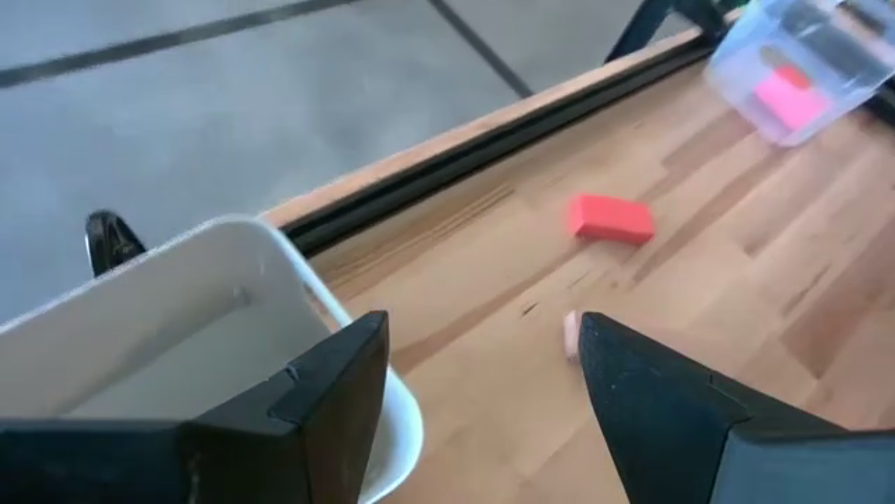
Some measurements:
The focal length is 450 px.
If this photo were flipped left to right, which half would the part of the white bin near (x=150, y=345) appear in, right or left? Right
If the camera turned away from the white bin near (x=150, y=345) by mistake, from which edge of the view would the white bin near (x=150, y=345) leave, right or left? Left
Nudging the orange block near (x=607, y=217) so it sits further from the image's vertical centre line means moving it which way, right or left? Right
If the orange block near (x=607, y=217) were knocked straight sideways toward the closer of the photo's left and right edges, which edge would it head for, right or left? Right
